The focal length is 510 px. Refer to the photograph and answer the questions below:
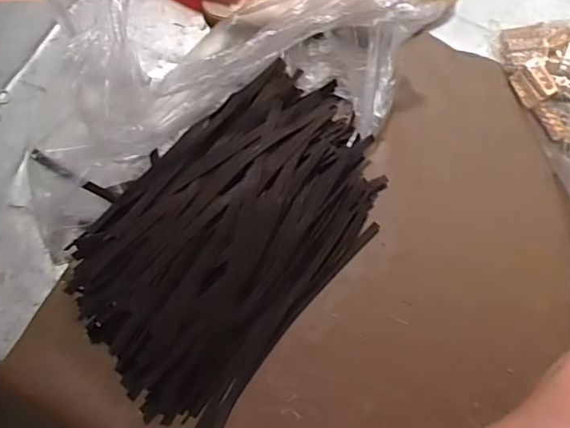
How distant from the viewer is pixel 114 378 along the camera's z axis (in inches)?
15.28

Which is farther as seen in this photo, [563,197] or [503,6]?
[503,6]

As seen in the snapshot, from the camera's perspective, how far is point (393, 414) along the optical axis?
39.1cm

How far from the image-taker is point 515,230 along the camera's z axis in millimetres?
442

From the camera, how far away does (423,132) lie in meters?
0.47

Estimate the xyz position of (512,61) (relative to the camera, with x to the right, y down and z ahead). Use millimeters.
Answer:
(211, -142, 478)

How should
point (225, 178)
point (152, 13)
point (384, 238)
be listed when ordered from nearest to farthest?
point (225, 178)
point (384, 238)
point (152, 13)

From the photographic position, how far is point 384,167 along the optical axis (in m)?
0.45

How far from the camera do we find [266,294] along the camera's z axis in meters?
0.39

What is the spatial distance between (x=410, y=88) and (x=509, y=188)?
12.8cm

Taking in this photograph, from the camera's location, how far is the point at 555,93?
46.6 centimetres

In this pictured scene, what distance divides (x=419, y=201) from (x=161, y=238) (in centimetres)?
22.5

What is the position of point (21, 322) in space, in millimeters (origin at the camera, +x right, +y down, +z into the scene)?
(-208, 85, 397)

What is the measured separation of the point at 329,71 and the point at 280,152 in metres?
0.12

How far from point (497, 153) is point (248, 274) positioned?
25.7 centimetres

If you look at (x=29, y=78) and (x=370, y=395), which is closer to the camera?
(x=370, y=395)

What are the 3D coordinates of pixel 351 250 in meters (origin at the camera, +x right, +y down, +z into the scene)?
(0.056, 0.030, 0.424)

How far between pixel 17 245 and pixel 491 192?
0.41 metres

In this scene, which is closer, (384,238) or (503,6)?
(384,238)

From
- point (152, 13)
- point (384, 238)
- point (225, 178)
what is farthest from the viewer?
point (152, 13)

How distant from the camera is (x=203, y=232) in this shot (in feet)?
1.22

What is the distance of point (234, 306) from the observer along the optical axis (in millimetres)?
375

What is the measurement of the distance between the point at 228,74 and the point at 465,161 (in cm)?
23.1
